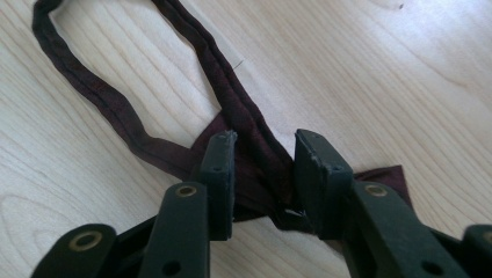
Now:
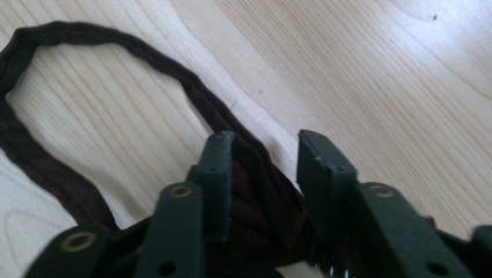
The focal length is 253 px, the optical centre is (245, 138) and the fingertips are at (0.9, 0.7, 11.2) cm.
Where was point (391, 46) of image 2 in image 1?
[360, 35]
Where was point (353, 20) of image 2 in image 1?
[323, 9]
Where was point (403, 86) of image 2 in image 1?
[371, 72]
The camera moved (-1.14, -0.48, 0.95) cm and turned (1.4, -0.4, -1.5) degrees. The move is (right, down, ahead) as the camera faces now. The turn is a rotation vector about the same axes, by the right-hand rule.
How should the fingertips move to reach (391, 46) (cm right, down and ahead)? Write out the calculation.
Same point in image 1: (360, 35)
Lens distortion: small
With the camera's turn undone = (360, 35) rotated by (-1.4, 0.4, 1.5) degrees = (364, 45)
Disparity in x = 364 − 391 = -27 px
Pixels from centre = 364 − 245 = 119 px
Depth = (focal length × move right − pixels from centre × move ahead) / disparity = (253 × (-1.14) − 119 × 0.95) / (-27) = (-288.42 − 113.05) / (-27) = -401.47 / (-27) = 14.9 cm
Right of the camera = (x − centre x) × depth / focal length = (391 − 245) × 14.9 / 253 = 8.6 cm
Down from the camera = (y − centre y) × depth / focal length = (46 − 138) × 14.9 / 253 = -5.4 cm
From the fingertips = (right, down, depth) − fingertips = (8.6, -5.4, 14.9) − (0.9, 0.7, 11.2) = (7.7, -6.1, 3.7) cm
Between the fingers? no
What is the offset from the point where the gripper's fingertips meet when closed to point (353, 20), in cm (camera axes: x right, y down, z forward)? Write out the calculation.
Same point in image 1: (323, 9)
Lens distortion: small
With the camera's turn undone = (323, 9) rotated by (-1.4, 0.4, 1.5) degrees = (327, 18)
Disparity in x = 327 − 353 = -26 px
Pixels from centre = 327 − 245 = 82 px
Depth = (focal length × move right − pixels from centre × move ahead) / disparity = (253 × (-1.14) − 82 × 0.95) / (-26) = (-288.42 − 77.9) / (-26) = -366.32 / (-26) = 14.1 cm
Right of the camera = (x − centre x) × depth / focal length = (353 − 245) × 14.1 / 253 = 6.0 cm
Down from the camera = (y − centre y) × depth / focal length = (20 − 138) × 14.1 / 253 = -6.6 cm
From the fingertips = (right, down, depth) − fingertips = (6.0, -6.6, 14.1) − (0.9, 0.7, 11.2) = (5.1, -7.3, 2.9) cm
Between the fingers? no
